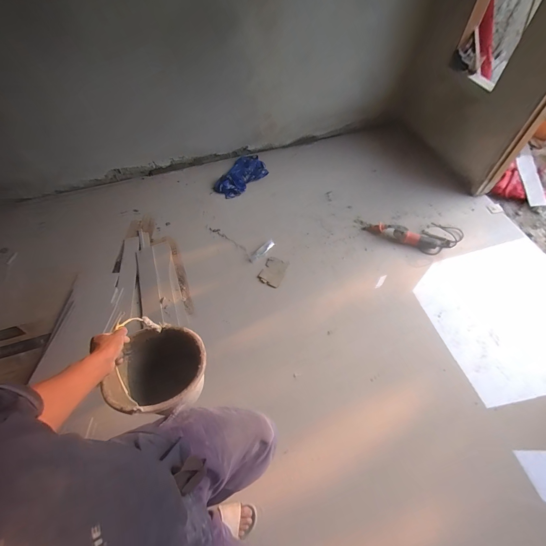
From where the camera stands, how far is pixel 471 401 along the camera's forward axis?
4.074 feet

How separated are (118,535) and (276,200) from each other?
73.23 inches

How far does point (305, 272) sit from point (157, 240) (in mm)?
952

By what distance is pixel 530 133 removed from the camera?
57.85 inches

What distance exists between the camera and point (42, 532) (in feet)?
0.59

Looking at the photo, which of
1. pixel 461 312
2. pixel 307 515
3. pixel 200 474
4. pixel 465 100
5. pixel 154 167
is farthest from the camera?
pixel 154 167

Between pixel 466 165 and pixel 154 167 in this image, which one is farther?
pixel 154 167

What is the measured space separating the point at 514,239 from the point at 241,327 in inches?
65.00

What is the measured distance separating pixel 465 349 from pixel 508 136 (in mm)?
1163

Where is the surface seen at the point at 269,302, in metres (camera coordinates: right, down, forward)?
(-0.019, 0.164, 1.525)

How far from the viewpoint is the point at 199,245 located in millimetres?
1748

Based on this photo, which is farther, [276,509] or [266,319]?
[266,319]

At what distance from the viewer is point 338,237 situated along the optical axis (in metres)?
1.75

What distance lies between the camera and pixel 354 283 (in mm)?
1589

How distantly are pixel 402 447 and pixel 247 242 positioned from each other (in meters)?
1.28

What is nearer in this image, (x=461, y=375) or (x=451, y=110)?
(x=461, y=375)

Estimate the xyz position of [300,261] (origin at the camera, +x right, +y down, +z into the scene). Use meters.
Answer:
(0.159, -0.068, 1.638)

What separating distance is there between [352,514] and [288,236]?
134.2 cm

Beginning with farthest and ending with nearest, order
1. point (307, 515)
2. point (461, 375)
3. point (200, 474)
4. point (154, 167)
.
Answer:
point (154, 167), point (461, 375), point (307, 515), point (200, 474)

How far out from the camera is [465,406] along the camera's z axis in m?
1.23

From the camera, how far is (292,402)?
4.094ft

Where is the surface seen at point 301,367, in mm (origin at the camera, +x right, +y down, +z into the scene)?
(134, 449, 1320)

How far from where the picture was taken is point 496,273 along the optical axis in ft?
5.05
